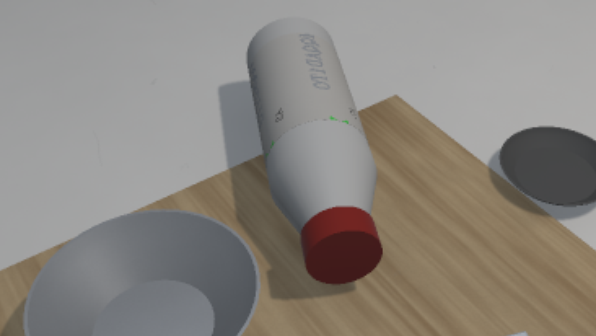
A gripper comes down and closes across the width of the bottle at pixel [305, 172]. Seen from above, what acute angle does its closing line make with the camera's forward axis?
81 deg
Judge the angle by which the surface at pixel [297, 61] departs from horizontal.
5 deg
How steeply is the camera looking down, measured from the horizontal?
42 deg
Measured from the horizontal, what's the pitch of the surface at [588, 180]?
2 deg
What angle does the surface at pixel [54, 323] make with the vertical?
40 deg
